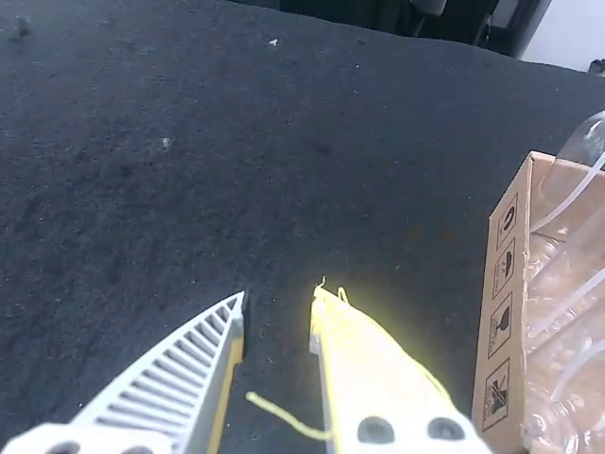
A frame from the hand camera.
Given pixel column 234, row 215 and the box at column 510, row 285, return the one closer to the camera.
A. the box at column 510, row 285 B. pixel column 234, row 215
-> A
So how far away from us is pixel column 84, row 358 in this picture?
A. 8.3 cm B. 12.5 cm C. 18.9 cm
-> C
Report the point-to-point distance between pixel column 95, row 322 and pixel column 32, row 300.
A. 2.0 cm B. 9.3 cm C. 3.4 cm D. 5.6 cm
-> C
